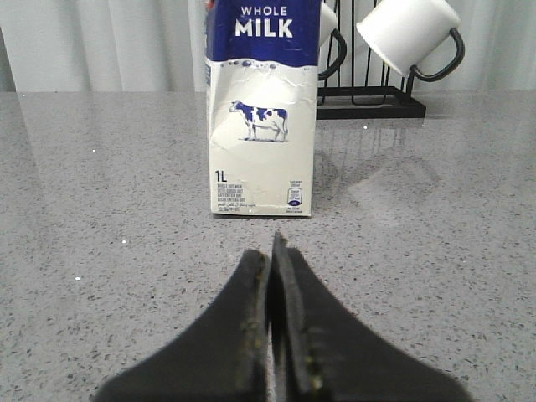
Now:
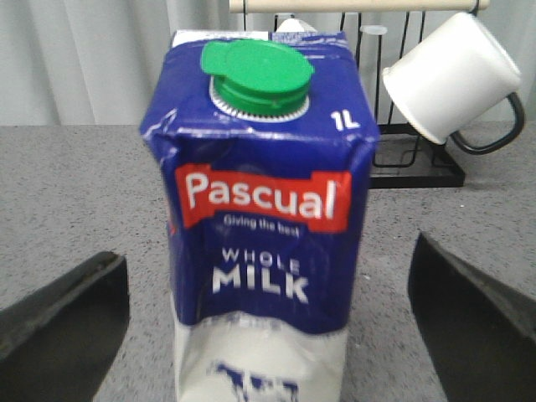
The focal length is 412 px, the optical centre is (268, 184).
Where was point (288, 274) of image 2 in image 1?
[280, 19]
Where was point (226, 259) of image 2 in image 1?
[243, 13]
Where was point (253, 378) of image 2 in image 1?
[259, 108]
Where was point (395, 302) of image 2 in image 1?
[364, 163]
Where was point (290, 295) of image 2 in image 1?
[281, 35]
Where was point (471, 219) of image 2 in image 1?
[428, 131]
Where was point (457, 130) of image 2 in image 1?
[415, 64]
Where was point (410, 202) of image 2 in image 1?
[381, 124]
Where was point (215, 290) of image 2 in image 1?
[237, 34]
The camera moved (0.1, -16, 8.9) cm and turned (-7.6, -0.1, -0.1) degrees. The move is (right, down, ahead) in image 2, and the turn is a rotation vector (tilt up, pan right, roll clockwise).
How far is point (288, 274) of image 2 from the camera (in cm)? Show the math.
Match in image 1: (280, 19)
Lens distortion: small
With the camera's turn undone = (280, 19) rotated by (7.6, 0.1, 0.1) degrees = (282, -48)
Shift in y = -48 − 274 = -322 px
Pixels from centre = -48 − 184 = -232 px
Depth = (focal length × move down − pixels from centre × move ahead) / shift = (412 × (-16) − (-232) × 8.9) / (-322) = (-6592 − (-2064.8)) / (-322) = -4527.2 / (-322) = 14.1 cm
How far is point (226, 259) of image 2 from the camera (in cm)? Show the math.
Match in image 1: (243, 13)
Lens distortion: small
With the camera's turn undone = (243, 13) rotated by (7.6, 0.1, 0.1) degrees = (242, -55)
Shift in y = -55 − 259 = -314 px
Pixels from centre = -55 − 184 = -239 px
Depth = (focal length × move down − pixels from centre × move ahead) / shift = (412 × (-16) − (-239) × 8.9) / (-314) = (-6592 − (-2127.1)) / (-314) = -4464.9 / (-314) = 14.2 cm
